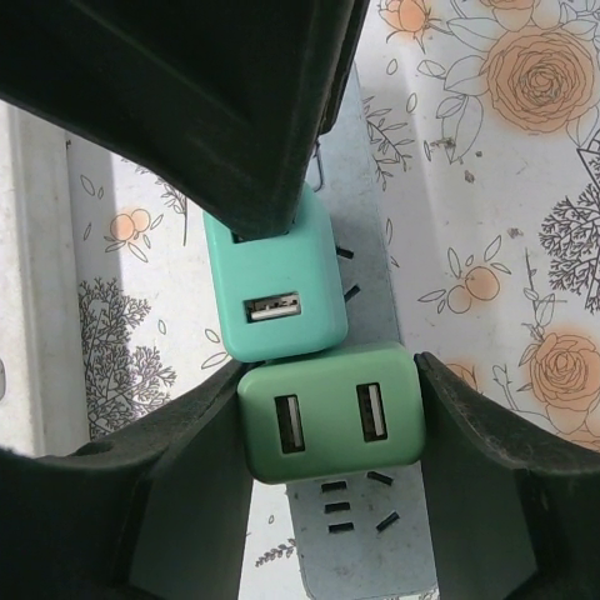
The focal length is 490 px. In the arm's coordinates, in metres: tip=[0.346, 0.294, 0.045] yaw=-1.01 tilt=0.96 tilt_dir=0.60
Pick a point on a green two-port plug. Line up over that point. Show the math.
Green two-port plug: at (331, 426)
Spot straight below the gripper: (338, 361)
Offset right in the image ≈ 0.001 m
Offset up in the image ≈ -0.013 m
Image right, in the arm's axes = (cos(yaw), sin(yaw)) = (cos(-1.01), sin(-1.01)) = (0.532, -0.847)
Image up, in the arm's axes = (-sin(yaw), cos(yaw)) = (0.847, 0.532)
Move = offset right · image right + offset up · image up = 0.001 · (0.532, -0.847) + (-0.013) · (0.847, 0.532) = (-0.010, -0.008) m
Target = tip + move = (0.346, 0.294) + (-0.010, -0.008) = (0.336, 0.286) m
Length of the move = √((-0.010)² + (-0.008)²) = 0.013 m
Lined up to begin with (within 0.02 m)? 0.013 < 0.02, so yes
